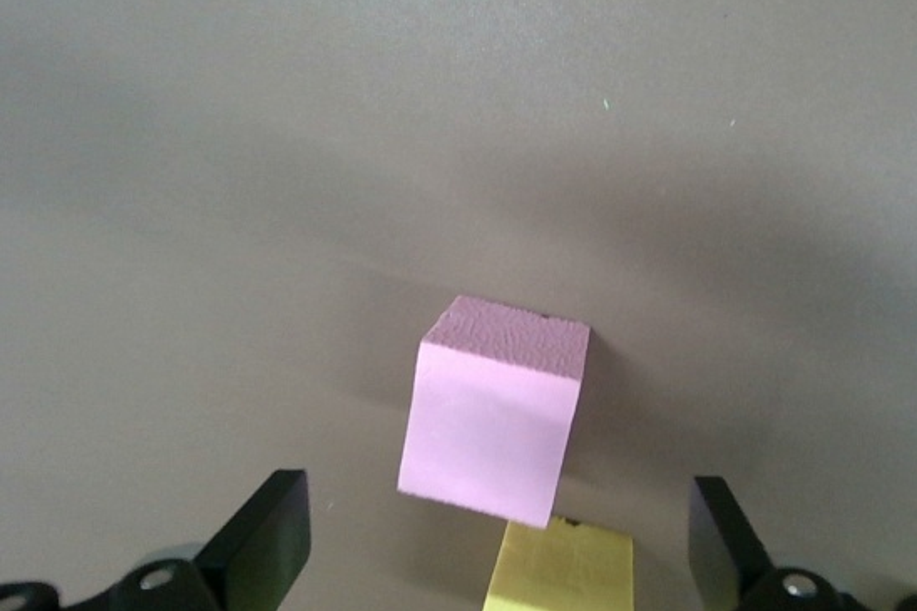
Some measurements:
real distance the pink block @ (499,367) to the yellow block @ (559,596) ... 10.3 cm.
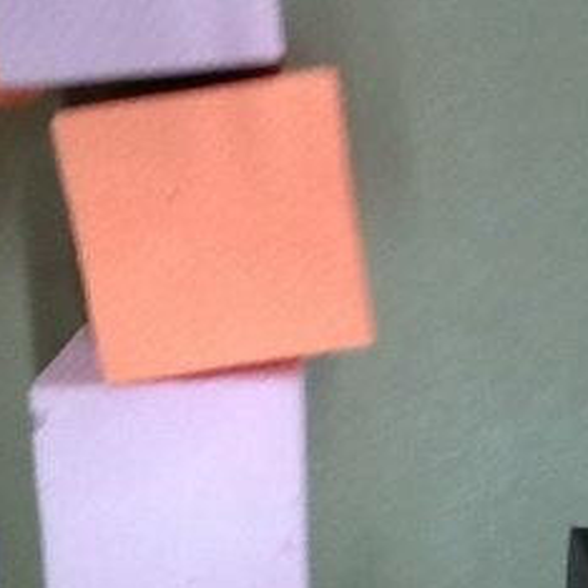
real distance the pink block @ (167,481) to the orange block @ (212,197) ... 6.1 cm.
